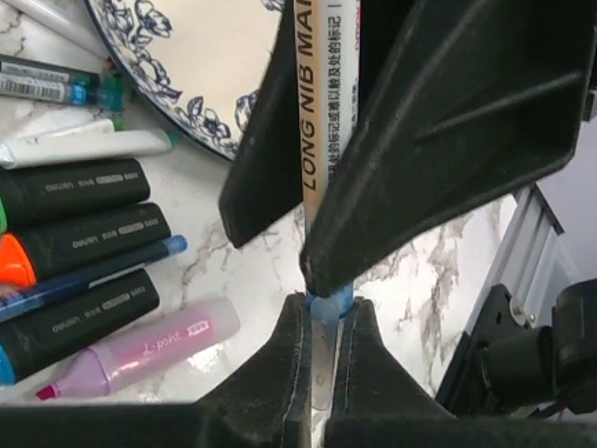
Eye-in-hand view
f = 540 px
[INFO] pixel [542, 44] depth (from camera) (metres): 0.121
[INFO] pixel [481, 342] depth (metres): 0.460
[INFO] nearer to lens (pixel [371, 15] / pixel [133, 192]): pixel [371, 15]
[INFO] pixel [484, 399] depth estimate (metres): 0.425
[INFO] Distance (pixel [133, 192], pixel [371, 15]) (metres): 0.189
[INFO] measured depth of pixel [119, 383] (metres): 0.245
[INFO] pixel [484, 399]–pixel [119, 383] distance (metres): 0.302
